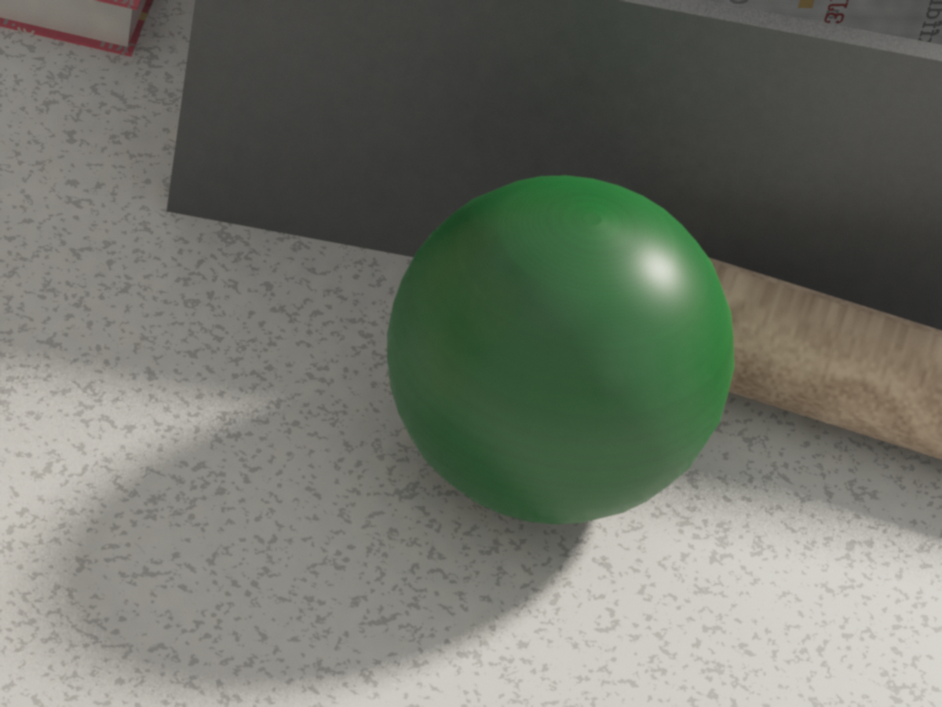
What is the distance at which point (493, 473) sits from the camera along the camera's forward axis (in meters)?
0.65

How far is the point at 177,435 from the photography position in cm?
68.5

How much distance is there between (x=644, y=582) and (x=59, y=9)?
0.19m

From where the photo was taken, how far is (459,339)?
64.4 centimetres

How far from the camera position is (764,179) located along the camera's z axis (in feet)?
2.34

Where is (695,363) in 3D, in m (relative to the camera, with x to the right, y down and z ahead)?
(0.042, 0.002, 0.648)

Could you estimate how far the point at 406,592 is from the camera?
0.66 m

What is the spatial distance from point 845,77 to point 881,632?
11.0 centimetres

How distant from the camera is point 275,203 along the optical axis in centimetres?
72.9

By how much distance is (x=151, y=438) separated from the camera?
0.68 metres

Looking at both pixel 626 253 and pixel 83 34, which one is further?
pixel 83 34

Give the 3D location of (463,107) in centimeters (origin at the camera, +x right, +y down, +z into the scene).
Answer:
(-0.2, -5.0, 70.7)

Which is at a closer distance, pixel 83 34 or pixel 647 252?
pixel 647 252

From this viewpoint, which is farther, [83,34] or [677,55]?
[83,34]

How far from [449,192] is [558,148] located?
26 mm

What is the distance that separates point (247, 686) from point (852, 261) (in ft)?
0.55

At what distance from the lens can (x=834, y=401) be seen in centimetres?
70.3
